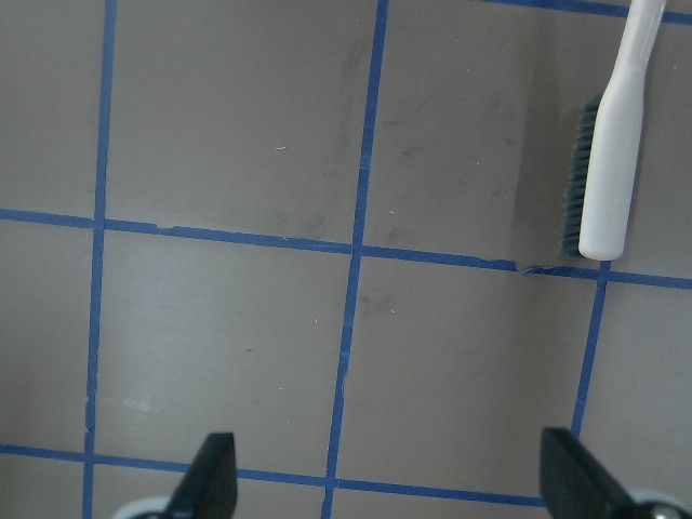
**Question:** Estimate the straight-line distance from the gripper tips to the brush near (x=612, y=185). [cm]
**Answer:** 35 cm

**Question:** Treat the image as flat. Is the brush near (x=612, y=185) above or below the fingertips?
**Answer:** above

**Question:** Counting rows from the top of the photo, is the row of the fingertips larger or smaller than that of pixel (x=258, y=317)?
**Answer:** larger

